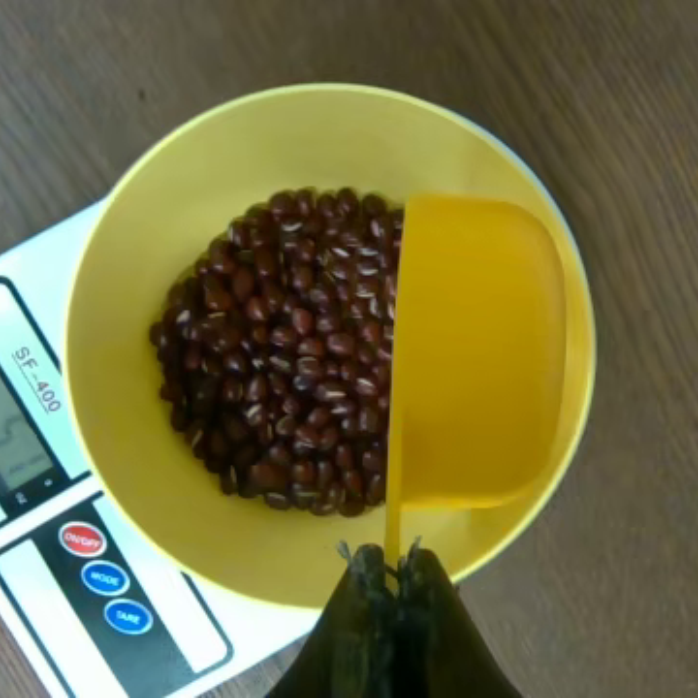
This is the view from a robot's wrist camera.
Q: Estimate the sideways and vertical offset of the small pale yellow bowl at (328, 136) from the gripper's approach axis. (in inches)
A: It's 0.8 inches to the left and 2.1 inches up.
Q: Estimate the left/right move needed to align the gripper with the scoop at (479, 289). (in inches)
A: 0.5 inches to the right.
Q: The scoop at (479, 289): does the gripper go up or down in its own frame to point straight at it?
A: In the gripper's own frame, the vertical direction toward the scoop at (479, 289) is up.
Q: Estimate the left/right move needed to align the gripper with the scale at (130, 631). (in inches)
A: 3.5 inches to the left.
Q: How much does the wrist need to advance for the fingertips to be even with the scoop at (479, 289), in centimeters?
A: Approx. 2.7 centimeters.
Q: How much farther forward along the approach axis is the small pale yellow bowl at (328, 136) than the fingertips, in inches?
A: About 3.6 inches along the axis.
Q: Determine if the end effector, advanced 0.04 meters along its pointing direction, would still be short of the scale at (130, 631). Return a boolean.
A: true
